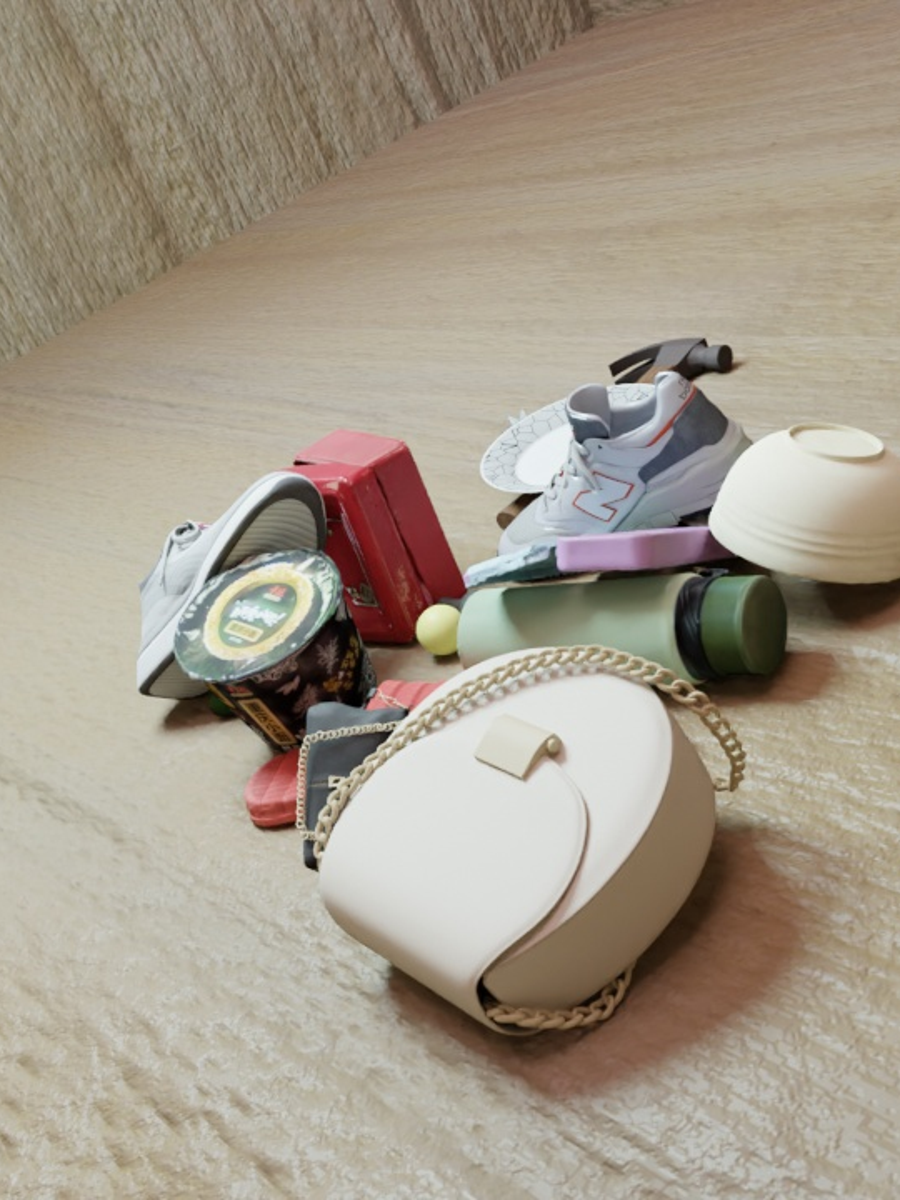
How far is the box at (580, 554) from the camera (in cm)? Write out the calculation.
Edge pixels: (462, 577), (729, 551)
True size across the view ≈ 19.4 cm
Size in pixels = √((729 - 462)² + (577 - 551)²) = 268 px
Focal length ≈ 1530 px
Distance = focal length × true size / size in pixels = 1530 × 19.4 / 268 = 110.8 cm
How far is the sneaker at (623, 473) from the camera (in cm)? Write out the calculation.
Edge pixels: (500, 553), (748, 441)
True size across the view ≈ 21.9 cm
Size in pixels = √((748 - 500)² + (553 - 441)²) = 272 px
Distance = focal length × true size / size in pixels = 1530 × 21.9 / 272 = 123.2 cm
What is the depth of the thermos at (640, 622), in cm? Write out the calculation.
Edge pixels: (458, 624), (786, 624)
True size across the view ≈ 22.7 cm
Size in pixels = 786 - 458 = 328 px
Distance = focal length × true size / size in pixels = 1530 × 22.7 / 328 = 105.9 cm
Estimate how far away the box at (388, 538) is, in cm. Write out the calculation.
Edge pixels: (328, 434), (412, 641)
True size across the view ≈ 18.7 cm
Size in pixels = √((412 - 328)² + (641 - 434)²) = 223 px
Distance = focal length × true size / size in pixels = 1530 × 18.7 / 223 = 128.3 cm
